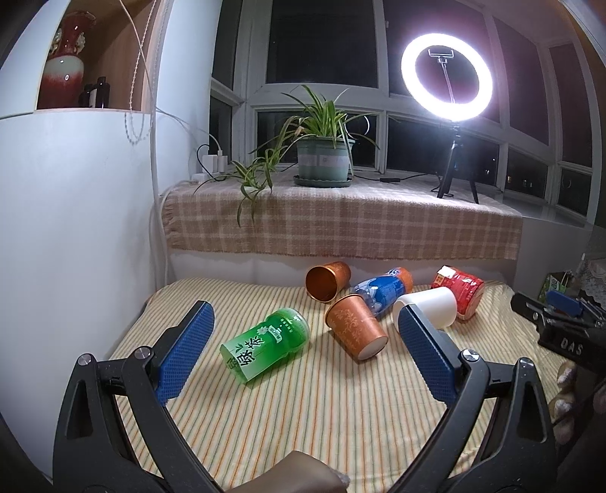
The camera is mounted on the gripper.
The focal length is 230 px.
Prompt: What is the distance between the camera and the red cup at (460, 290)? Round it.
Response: 14 inches

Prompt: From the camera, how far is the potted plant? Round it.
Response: 20 inches

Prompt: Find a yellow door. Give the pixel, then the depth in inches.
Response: I can't find the yellow door in this picture.

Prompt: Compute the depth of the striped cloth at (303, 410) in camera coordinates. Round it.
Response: 9 inches

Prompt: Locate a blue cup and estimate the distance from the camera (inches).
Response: (383, 292), 14 inches

